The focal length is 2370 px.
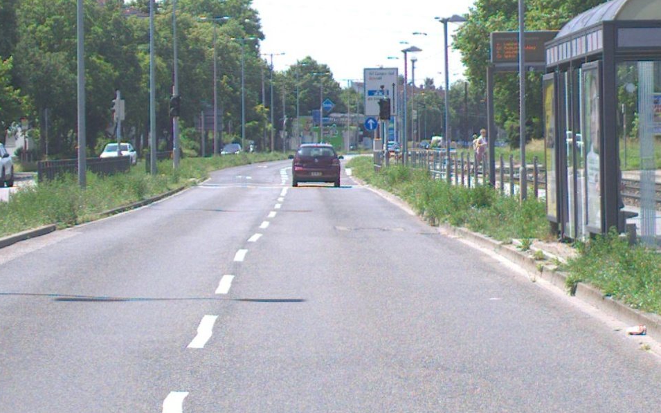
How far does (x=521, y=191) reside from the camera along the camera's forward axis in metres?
42.7

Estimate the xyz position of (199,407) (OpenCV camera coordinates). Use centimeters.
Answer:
(-73, 111, 1325)

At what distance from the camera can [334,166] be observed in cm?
7876

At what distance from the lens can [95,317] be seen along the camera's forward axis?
19268 mm

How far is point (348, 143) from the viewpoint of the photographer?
3105 inches

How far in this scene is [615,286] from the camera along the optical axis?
21.7m

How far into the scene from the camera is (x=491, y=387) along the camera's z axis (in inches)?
569

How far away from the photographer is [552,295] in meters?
22.2

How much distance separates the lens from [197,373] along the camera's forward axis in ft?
49.1

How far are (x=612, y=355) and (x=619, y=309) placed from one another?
13.1ft

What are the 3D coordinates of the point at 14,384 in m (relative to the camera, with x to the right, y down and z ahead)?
(-1.92, 1.08, 14.47)

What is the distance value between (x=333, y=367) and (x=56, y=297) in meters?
6.76

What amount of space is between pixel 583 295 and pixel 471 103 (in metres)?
32.0

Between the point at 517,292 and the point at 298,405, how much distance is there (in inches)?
374

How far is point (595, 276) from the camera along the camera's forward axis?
2293 cm

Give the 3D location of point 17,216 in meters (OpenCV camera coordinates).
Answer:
(-4.92, 0.15, 37.48)
